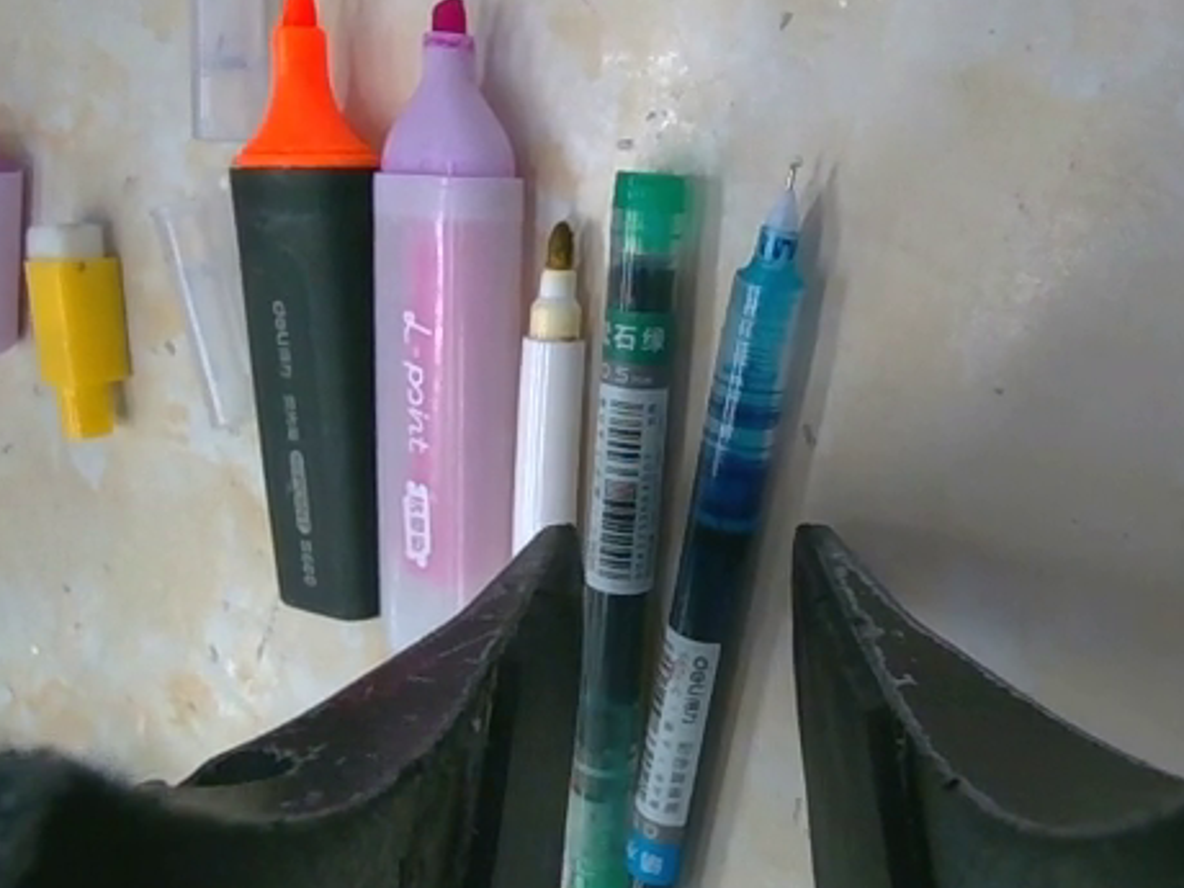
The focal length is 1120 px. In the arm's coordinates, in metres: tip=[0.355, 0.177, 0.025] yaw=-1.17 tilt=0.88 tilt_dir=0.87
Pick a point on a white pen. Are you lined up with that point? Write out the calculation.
White pen: at (549, 387)
Going straight down, the gripper lands at: (699, 543)
Gap right in the image ≈ -0.024 m
Gap up in the image ≈ 0.020 m
Image right, in the arm's axes = (cos(yaw), sin(yaw)) = (cos(-1.17), sin(-1.17)) = (0.390, -0.921)
Image up, in the arm's axes = (-sin(yaw), cos(yaw)) = (0.921, 0.390)
Move = gap right · image right + gap up · image up = -0.024 · (0.390, -0.921) + 0.020 · (0.921, 0.390) = (0.009, 0.030) m
Target = tip + move = (0.355, 0.177) + (0.009, 0.030) = (0.364, 0.207) m
Distance to move = √(0.009² + 0.030²) = 0.031 m
Lined up (within 0.02 m)? 0.031 ≥ 0.02, so no
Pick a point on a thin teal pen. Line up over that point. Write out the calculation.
Thin teal pen: at (747, 405)
Going straight down, the gripper lands at: (699, 543)
Gap right in the image ≈ 0.007 m
Gap up in the image ≈ 0.020 m
Image right, in the arm's axes = (cos(yaw), sin(yaw)) = (cos(-1.17), sin(-1.17)) = (0.390, -0.921)
Image up, in the arm's axes = (-sin(yaw), cos(yaw)) = (0.921, 0.390)
Move = gap right · image right + gap up · image up = 0.007 · (0.390, -0.921) + 0.020 · (0.921, 0.390) = (0.021, 0.001) m
Target = tip + move = (0.355, 0.177) + (0.021, 0.001) = (0.376, 0.178) m
Distance to move = √(0.021² + 0.001²) = 0.021 m
Lined up before the move (within 0.02 m)? 0.021 ≥ 0.02, so no
